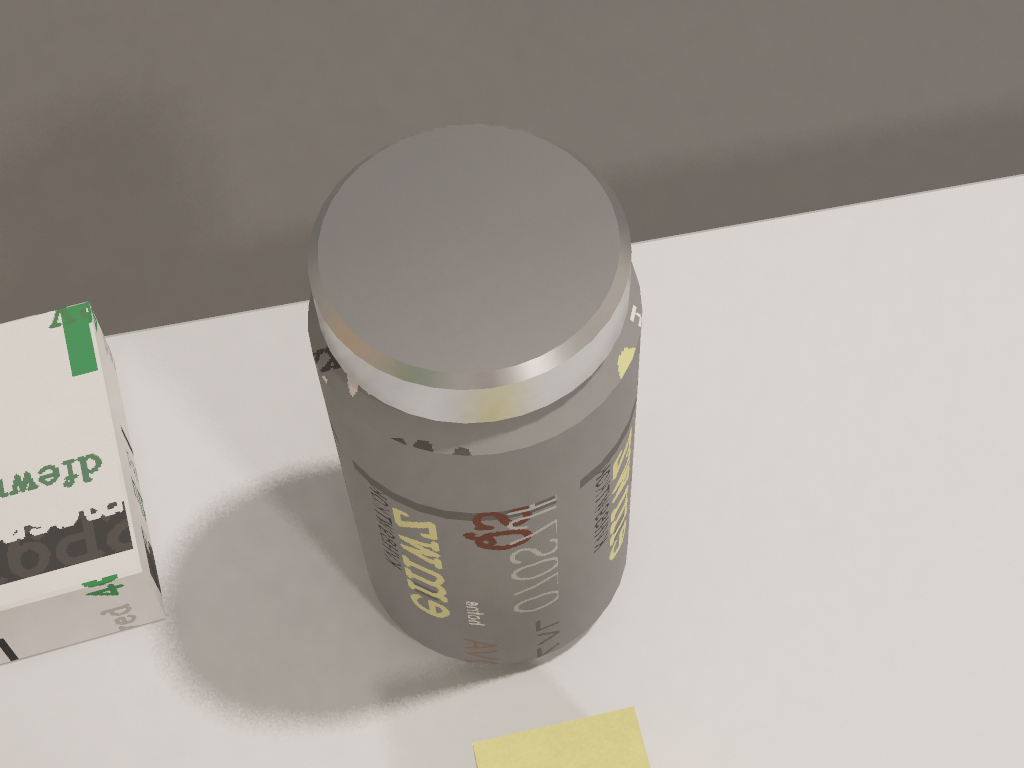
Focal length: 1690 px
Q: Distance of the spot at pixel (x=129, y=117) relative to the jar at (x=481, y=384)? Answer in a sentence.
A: A string stretched from the jar at (x=481, y=384) to the spot at pixel (x=129, y=117) would measure 11 inches.
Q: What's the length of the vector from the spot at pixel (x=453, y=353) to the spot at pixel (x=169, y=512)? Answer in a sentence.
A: The spot at pixel (x=453, y=353) and the spot at pixel (x=169, y=512) sit about 6 inches from each other.
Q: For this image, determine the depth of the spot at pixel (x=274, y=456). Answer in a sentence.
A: The distance between the lens and the spot at pixel (x=274, y=456) is 16 inches.
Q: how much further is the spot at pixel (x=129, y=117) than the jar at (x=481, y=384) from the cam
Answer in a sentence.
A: From the camera, the spot at pixel (x=129, y=117) is more distant than the jar at (x=481, y=384) by 9 inches.
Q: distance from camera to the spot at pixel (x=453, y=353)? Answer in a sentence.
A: Seen from the camera, the spot at pixel (x=453, y=353) lies at a depth of 11 inches.
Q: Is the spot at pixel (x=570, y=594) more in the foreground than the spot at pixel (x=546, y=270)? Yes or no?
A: No.
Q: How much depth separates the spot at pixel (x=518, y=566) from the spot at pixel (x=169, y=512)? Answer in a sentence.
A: The offset in depth of the spot at pixel (x=169, y=512) relative to the spot at pixel (x=518, y=566) is 3 inches.
